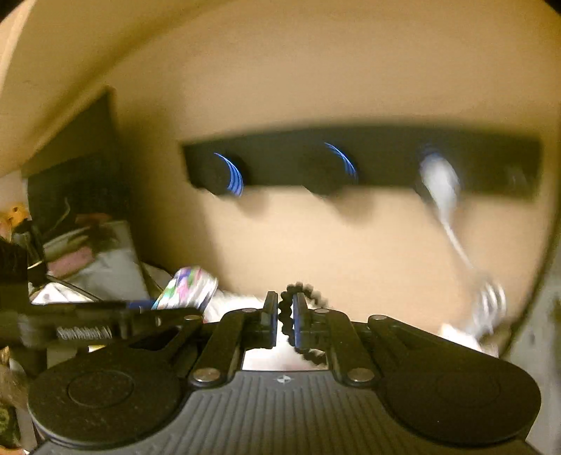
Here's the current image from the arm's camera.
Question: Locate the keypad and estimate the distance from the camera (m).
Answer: no keypad in this image

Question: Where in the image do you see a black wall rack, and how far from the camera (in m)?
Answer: [368, 161], 0.276 metres

